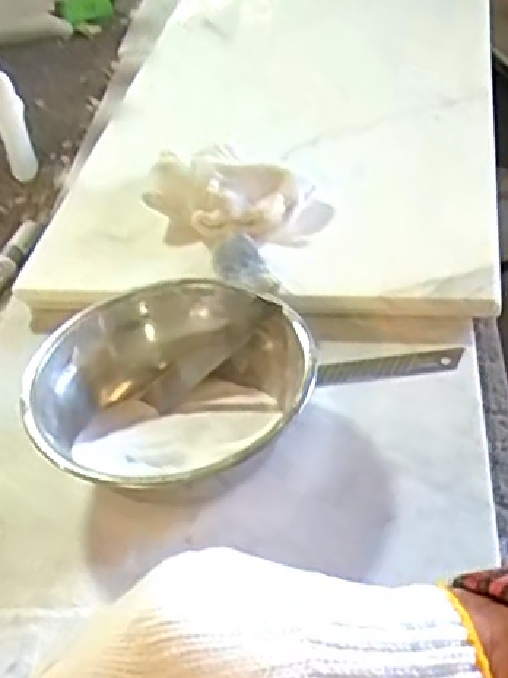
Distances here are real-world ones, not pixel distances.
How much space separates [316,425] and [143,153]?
276 millimetres

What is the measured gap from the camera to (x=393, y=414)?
0.484 meters

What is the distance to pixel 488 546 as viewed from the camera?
415 millimetres

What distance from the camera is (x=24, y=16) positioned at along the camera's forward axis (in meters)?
0.950

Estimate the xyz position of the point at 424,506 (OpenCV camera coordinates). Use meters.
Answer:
(0.086, 0.084, 0.431)

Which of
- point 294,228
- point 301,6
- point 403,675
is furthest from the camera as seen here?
point 301,6

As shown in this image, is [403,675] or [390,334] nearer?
[403,675]

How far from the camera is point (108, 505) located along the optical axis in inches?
17.96

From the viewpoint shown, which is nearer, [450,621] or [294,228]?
[450,621]

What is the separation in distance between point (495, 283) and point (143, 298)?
0.210 m

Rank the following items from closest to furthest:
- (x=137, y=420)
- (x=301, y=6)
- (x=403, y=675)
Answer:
(x=403, y=675) → (x=137, y=420) → (x=301, y=6)

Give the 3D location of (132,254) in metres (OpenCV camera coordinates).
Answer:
(-0.082, -0.057, 0.607)

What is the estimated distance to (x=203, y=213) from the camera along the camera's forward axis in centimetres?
58.9

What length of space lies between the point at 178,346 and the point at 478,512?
0.194m

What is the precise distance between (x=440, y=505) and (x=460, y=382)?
0.092m

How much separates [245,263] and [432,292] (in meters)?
0.117

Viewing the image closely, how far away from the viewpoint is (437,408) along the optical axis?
0.485m

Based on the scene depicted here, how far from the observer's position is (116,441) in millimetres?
467

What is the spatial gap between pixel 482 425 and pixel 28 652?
0.259m

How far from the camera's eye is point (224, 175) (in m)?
0.588

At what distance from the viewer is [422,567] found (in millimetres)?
415

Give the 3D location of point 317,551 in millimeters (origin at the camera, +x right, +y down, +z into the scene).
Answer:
(31, 105, 422)

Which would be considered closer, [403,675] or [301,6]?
[403,675]
